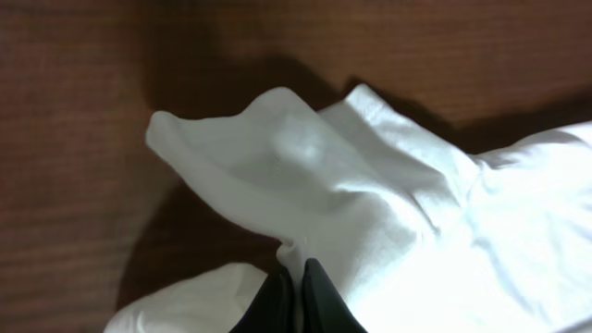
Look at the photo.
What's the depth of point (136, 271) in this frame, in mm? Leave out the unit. 180
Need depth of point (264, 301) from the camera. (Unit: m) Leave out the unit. 0.065
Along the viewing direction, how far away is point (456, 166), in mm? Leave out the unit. 222
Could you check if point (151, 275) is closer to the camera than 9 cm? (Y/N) N
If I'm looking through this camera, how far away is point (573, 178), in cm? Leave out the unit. 25.1
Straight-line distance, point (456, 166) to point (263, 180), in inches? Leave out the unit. 5.7
